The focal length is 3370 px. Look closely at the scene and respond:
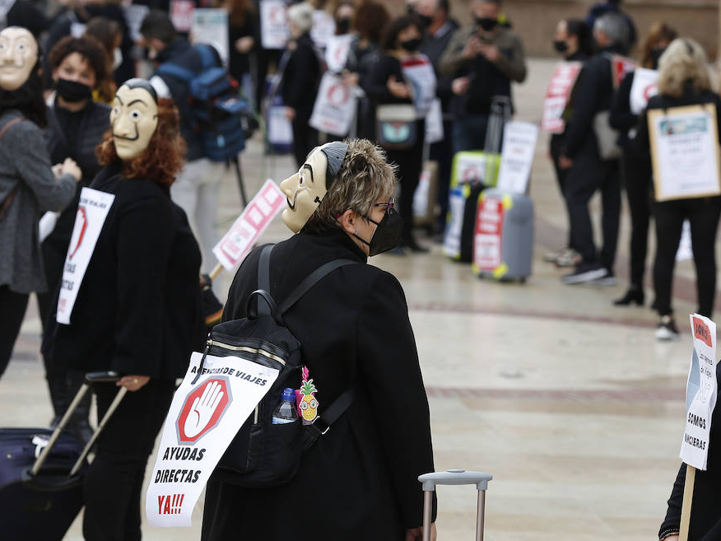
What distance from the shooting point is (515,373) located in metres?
22.6

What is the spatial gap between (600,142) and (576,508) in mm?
12515

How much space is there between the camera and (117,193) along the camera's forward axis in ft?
41.6

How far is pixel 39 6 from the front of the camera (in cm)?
4073

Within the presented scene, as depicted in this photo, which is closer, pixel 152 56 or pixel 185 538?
pixel 185 538

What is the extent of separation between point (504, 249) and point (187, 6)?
15.7 metres

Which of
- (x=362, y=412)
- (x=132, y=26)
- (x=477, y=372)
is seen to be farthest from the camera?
(x=132, y=26)

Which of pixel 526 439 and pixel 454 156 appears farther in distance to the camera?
pixel 454 156

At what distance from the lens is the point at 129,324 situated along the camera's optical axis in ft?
40.8

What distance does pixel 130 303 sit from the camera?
41.0 ft

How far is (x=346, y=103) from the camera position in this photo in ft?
103

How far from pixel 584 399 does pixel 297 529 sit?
12709 mm

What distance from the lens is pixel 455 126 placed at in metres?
32.4

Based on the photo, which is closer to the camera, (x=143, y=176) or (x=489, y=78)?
(x=143, y=176)

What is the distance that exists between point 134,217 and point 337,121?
739 inches

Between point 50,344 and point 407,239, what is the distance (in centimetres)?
1856

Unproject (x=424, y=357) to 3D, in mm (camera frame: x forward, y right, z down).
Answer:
(23249, 440, 602)

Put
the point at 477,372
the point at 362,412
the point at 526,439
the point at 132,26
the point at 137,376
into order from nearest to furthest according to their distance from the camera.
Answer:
the point at 362,412
the point at 137,376
the point at 526,439
the point at 477,372
the point at 132,26

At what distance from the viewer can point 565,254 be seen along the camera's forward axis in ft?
104

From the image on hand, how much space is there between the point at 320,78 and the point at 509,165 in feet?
11.4

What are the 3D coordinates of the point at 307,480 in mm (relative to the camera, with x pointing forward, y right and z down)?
(8681, -137, 540)

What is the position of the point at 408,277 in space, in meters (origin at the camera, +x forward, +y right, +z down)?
(29.37, 0.42, 0.06)

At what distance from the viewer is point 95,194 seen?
12708mm
